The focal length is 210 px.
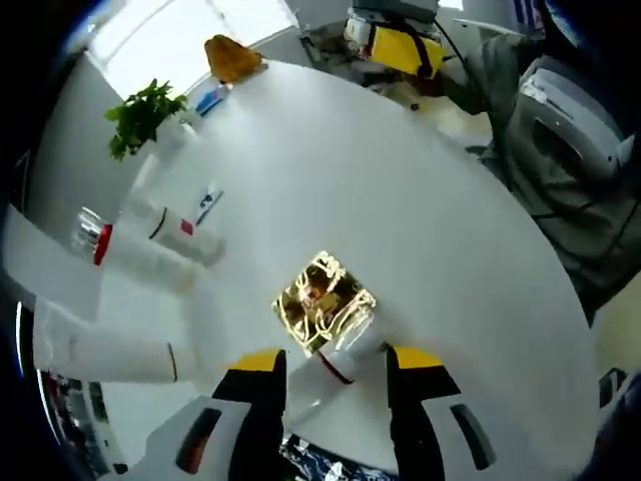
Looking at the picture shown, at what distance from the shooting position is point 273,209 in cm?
21.0

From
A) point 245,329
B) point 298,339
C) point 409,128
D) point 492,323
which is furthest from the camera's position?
point 409,128

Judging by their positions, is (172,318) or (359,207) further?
(172,318)

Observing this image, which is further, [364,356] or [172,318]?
[172,318]

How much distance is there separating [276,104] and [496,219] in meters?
0.42

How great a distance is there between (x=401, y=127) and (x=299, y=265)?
18.6 cm

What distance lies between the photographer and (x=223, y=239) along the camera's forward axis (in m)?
0.22

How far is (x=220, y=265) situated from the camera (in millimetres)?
207

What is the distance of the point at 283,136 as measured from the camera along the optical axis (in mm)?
270

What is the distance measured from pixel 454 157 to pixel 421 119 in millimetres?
75

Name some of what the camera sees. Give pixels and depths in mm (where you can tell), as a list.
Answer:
- white table (401, 199): 164 mm
- clear bottle (336, 369)

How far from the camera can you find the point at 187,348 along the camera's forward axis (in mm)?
178

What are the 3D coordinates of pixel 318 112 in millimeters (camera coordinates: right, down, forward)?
(-18, -210, 269)

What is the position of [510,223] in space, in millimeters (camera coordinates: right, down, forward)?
(141, -23, 122)

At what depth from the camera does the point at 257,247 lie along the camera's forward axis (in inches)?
7.76

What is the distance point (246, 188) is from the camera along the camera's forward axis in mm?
245

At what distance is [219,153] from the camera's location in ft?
1.10

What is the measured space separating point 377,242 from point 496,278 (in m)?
0.10
